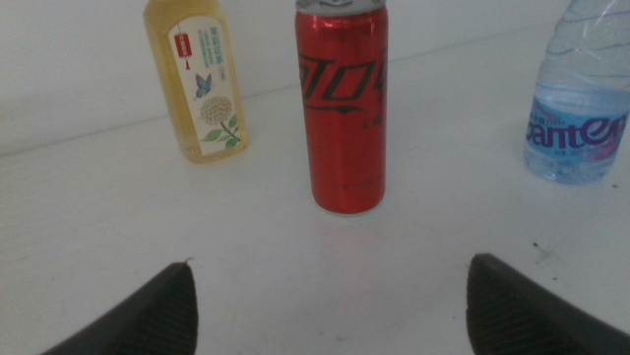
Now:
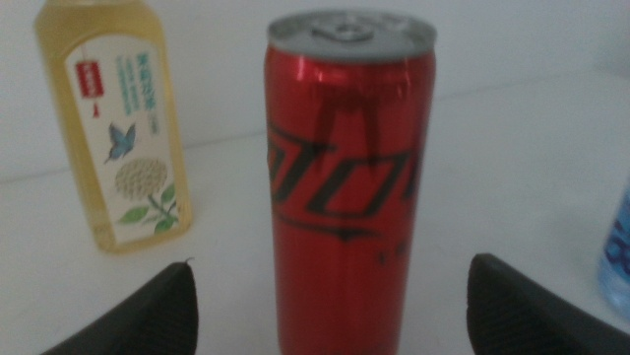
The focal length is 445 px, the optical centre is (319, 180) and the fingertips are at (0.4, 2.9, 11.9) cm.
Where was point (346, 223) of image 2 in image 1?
[344, 104]
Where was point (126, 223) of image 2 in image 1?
[207, 141]
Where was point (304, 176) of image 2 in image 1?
[320, 79]
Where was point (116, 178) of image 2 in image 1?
[201, 110]
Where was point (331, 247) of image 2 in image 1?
[336, 119]
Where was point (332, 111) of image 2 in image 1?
[332, 42]
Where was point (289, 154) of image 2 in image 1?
[312, 68]
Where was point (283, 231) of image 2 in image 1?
[310, 114]
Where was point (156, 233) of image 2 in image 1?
[226, 148]
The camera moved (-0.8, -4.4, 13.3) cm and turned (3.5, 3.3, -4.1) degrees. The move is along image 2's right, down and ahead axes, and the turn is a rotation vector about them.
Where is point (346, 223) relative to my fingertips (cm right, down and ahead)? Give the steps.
Match in image 1: (344, 104)
Lens distortion: small
Without the rotation = (344, 104) rotated by (-3.5, -3.3, 4.1) degrees = (323, 133)
Parallax in y = 133 - 223 = -90 px
Pixels from centre = 133 - 180 = -47 px
Depth = (focal length · move down - pixels from centre · move ahead) / parallax = (445 · (-4.4) - (-47) · 13.3) / (-90) = (-1958 - (-625.1)) / (-90) = -1332.9 / (-90) = 14.8 cm
Right of the camera = (x - centre x) · depth / focal length = (346 - 319) · 14.8 / 445 = 0.9 cm
Down from the camera = (y - centre y) · depth / focal length = (223 - 180) · 14.8 / 445 = 1.4 cm
From the fingertips = (right, down, depth) - fingertips = (0.9, 1.4, 14.8) - (0.4, 2.9, 11.9) = (0.5, -1.5, 2.9) cm
Would closing now pinch that exact spot? no
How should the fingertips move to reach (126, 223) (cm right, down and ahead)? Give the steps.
Match in image 1: (207, 141)
Lens distortion: small
Without the rotation = (207, 141) rotated by (-3.5, -3.3, 4.1) degrees = (182, 159)
Parallax in y = 159 - 223 = -64 px
Pixels from centre = 159 - 180 = -21 px
Depth = (focal length · move down - pixels from centre · move ahead) / parallax = (445 · (-4.4) - (-21) · 13.3) / (-64) = (-1958 - (-279.3)) / (-64) = -1678.7 / (-64) = 26.2 cm
Right of the camera = (x - centre x) · depth / focal length = (126 - 319) · 26.2 / 445 = -11.4 cm
Down from the camera = (y - centre y) · depth / focal length = (223 - 180) · 26.2 / 445 = 2.5 cm
From the fingertips = (right, down, depth) - fingertips = (-11.4, 2.5, 26.2) - (0.4, 2.9, 11.9) = (-11.8, -0.4, 14.3) cm
Would closing now pinch that exact spot? no
